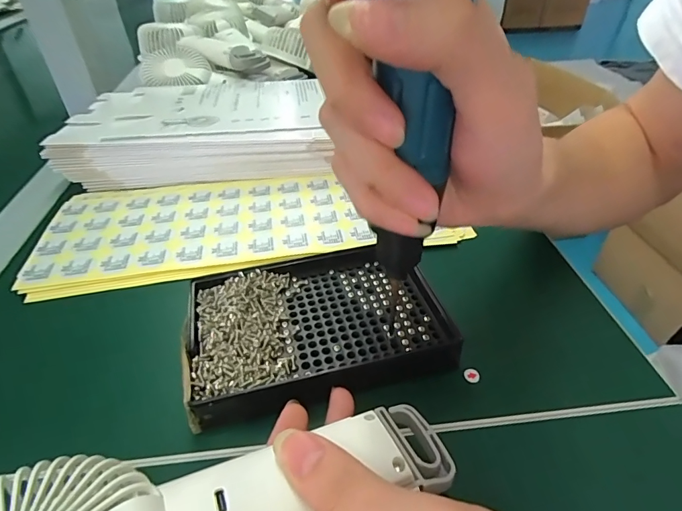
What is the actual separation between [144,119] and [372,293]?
0.287 m

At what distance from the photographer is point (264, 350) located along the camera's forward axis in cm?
22.2

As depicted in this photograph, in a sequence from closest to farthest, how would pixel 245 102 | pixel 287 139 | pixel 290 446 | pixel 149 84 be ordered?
pixel 290 446 < pixel 287 139 < pixel 245 102 < pixel 149 84

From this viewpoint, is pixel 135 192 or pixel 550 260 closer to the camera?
pixel 550 260

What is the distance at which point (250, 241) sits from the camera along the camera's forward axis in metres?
0.318

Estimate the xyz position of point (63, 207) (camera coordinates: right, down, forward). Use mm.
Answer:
(-235, -41, 360)

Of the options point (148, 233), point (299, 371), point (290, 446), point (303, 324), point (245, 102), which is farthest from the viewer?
point (245, 102)

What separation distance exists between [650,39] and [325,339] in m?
0.284

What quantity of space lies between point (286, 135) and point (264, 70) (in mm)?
224

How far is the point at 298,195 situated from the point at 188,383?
0.202m

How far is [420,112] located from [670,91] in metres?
0.256

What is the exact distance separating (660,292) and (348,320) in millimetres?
1230

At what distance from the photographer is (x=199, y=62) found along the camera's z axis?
1.663 ft

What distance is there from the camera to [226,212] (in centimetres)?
35.0

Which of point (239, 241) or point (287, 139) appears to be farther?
point (287, 139)

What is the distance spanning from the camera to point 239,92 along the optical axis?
0.457 m

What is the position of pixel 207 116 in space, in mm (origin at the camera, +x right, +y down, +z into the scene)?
(-127, -132, 403)

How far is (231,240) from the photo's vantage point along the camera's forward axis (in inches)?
12.58

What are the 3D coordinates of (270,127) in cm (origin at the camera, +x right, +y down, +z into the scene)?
(-6.4, -11.8, 38.8)

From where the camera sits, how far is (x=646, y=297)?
1.156m

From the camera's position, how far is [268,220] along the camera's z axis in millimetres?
339

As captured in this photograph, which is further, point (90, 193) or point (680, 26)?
point (90, 193)

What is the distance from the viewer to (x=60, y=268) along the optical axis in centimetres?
29.8
